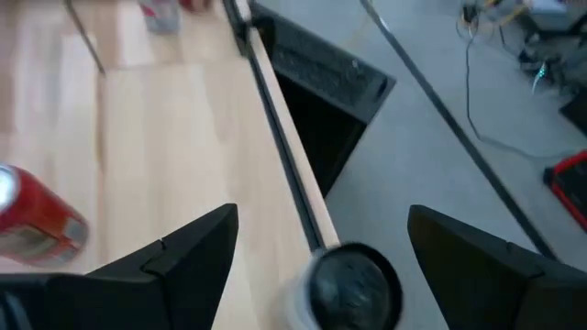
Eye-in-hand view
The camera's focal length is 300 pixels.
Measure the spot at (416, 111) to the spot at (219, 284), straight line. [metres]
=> 1.86
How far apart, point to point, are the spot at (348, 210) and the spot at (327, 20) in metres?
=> 1.39
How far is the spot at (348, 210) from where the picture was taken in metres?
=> 1.36
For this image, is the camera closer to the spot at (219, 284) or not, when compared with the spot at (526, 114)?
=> yep
